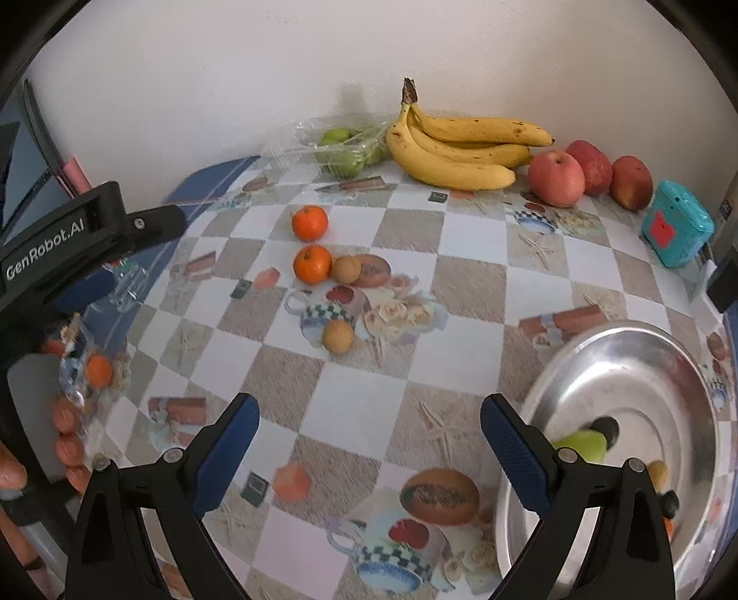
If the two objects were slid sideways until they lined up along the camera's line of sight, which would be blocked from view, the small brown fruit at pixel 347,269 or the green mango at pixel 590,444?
the small brown fruit
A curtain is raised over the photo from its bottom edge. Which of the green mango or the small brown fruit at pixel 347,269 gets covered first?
the green mango
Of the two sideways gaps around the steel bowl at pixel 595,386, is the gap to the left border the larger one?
yes
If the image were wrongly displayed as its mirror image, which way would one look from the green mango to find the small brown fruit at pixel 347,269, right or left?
right
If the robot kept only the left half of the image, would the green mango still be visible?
no
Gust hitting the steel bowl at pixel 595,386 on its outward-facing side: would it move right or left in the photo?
left
